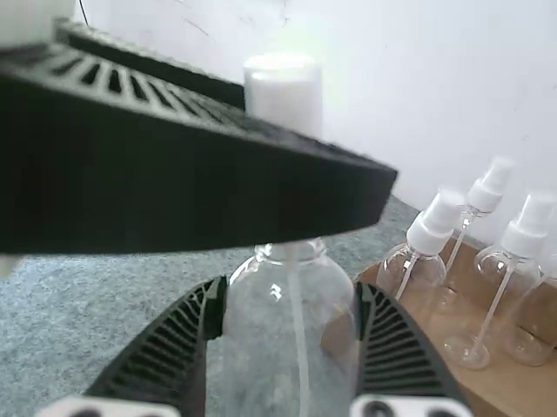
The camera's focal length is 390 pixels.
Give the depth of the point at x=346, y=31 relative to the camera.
Somewhere near 0.519 metres.
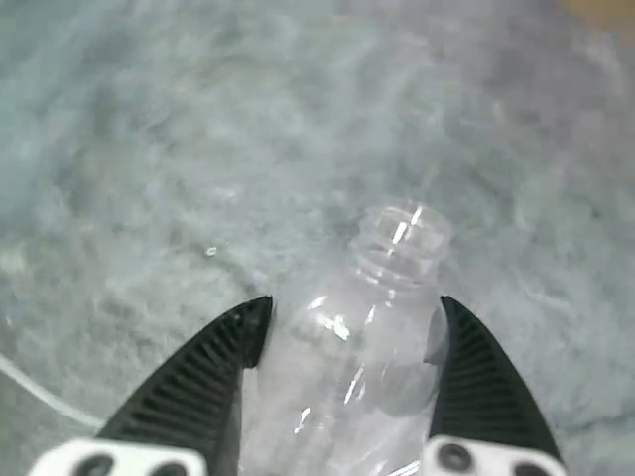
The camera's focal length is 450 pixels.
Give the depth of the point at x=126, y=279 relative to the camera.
Somewhere near 0.159 metres.
